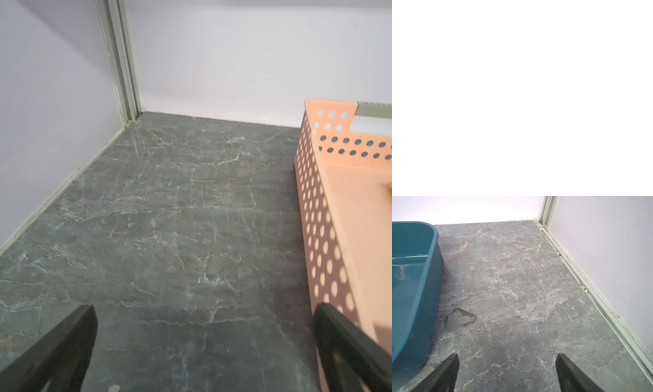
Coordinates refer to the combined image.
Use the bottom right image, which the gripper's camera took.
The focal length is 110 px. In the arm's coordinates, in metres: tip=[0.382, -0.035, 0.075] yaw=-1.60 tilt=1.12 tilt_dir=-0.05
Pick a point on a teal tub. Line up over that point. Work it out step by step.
Teal tub: at (434, 249)
Spot straight below the gripper: (504, 369)
Offset right in the picture ≈ -0.103 m
Offset up in the picture ≈ 0.133 m
Picture right, in the arm's axes = (cos(yaw), sin(yaw)) = (cos(-1.60), sin(-1.60)) = (-0.029, -1.000)
Picture up, in the arm's axes = (-sin(yaw), cos(yaw)) = (1.000, -0.029)
Move = offset right · picture right + offset up · picture up = -0.103 · (-0.029, -1.000) + 0.133 · (1.000, -0.029) = (0.136, 0.099) m
New position = tip + move = (0.382, -0.035) + (0.136, 0.099) = (0.518, 0.064) m
Length of the move = √(0.136² + 0.099²) = 0.168 m
Lined up before moving (within 0.02 m)? 0.168 ≥ 0.02, so no
